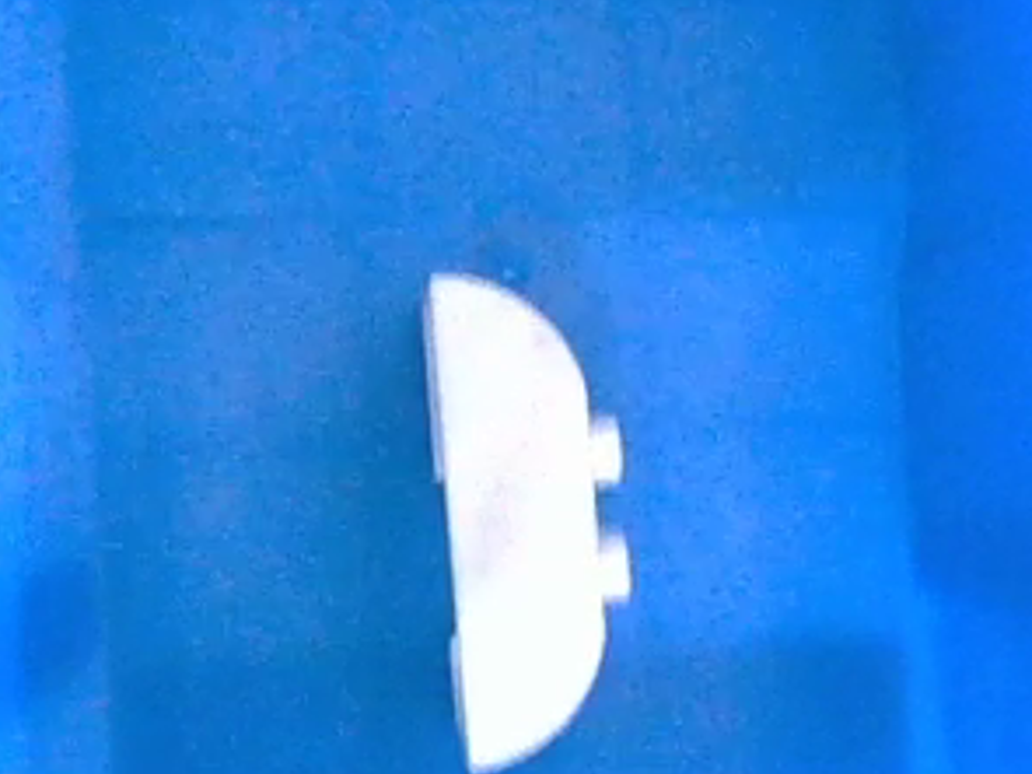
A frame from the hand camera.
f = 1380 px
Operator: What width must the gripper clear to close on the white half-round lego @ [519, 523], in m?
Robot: roughly 0.020 m
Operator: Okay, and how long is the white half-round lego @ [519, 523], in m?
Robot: roughly 0.058 m
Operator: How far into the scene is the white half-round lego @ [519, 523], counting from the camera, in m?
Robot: roughly 0.179 m
